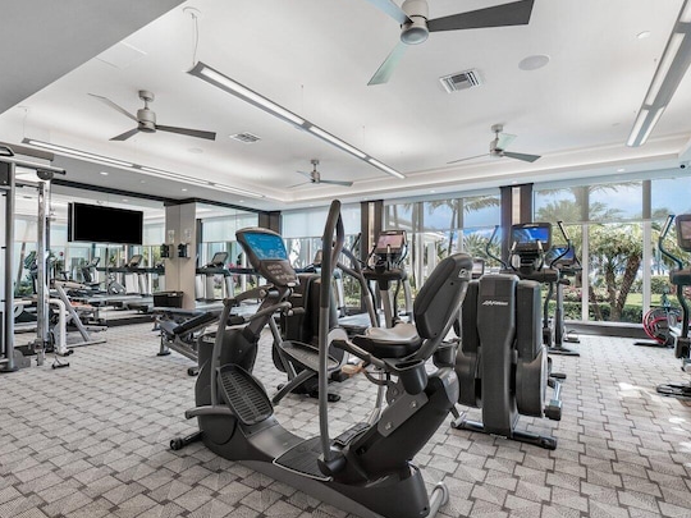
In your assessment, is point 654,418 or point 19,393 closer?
point 654,418

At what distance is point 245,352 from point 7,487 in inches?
58.3

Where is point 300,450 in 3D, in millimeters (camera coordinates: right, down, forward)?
(-271, 1154, 2243)

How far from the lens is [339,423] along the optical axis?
120 inches

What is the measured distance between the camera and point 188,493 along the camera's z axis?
2126 millimetres

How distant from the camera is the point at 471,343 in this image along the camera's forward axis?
272 centimetres

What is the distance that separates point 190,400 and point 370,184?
23.3ft

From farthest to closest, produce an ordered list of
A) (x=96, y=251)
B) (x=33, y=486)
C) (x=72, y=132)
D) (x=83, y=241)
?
(x=96, y=251)
(x=83, y=241)
(x=72, y=132)
(x=33, y=486)

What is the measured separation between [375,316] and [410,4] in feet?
7.60

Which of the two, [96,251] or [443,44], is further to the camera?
[96,251]

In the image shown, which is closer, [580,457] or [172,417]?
[580,457]

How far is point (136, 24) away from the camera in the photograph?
2.82 meters

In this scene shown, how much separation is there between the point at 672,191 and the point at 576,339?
3466 millimetres

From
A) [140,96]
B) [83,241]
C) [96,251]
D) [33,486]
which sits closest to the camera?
[33,486]

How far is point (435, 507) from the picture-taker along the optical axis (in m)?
1.87

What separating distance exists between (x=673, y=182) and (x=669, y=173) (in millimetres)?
230

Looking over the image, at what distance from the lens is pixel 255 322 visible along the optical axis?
2.54 metres

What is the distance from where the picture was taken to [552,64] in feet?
13.2

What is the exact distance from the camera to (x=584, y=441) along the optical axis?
272 cm

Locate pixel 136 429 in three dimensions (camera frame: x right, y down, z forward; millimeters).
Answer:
(-1645, 1342, 2975)

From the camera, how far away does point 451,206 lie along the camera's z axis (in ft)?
30.4

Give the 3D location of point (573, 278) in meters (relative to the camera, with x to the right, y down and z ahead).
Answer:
(4.67, 0.39, 7.52)

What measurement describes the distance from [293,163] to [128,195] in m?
4.54
